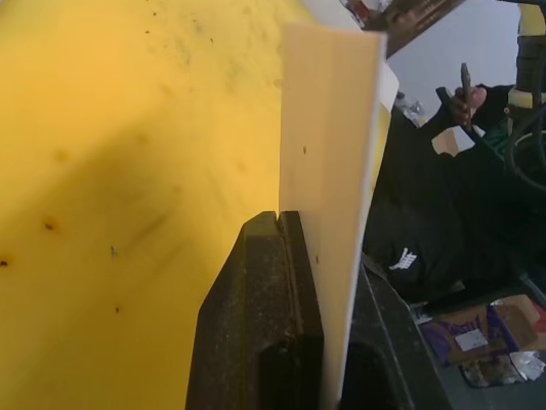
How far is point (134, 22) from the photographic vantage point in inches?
6.85

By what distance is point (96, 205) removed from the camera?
0.119 m

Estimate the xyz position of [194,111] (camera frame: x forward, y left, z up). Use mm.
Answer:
(177, 35, 42)

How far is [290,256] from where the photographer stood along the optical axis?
7.2 centimetres

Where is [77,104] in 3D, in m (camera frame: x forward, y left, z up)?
(0.130, 0.065, 0.034)

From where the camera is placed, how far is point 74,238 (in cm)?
10.9

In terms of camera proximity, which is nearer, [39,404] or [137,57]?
[39,404]

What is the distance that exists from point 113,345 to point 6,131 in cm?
6.6

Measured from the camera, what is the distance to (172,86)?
17.4cm

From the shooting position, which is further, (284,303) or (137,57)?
(137,57)

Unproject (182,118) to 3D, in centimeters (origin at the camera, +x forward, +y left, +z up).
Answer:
(16.9, 3.8, 3.7)

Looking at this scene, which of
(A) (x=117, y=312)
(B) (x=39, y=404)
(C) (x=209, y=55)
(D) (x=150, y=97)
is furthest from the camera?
(C) (x=209, y=55)

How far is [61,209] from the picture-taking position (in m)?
0.110

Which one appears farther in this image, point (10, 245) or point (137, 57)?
point (137, 57)

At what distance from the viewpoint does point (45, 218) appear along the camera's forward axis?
0.346 feet

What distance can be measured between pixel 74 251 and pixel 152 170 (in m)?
0.044

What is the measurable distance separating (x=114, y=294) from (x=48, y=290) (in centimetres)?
1.7

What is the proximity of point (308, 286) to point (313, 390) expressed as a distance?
16 mm

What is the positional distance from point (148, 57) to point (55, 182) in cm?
8.2

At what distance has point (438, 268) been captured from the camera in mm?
983

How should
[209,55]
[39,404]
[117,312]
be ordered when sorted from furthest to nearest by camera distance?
[209,55], [117,312], [39,404]

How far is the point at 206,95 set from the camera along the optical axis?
0.189 m

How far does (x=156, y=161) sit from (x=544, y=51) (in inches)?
11.94
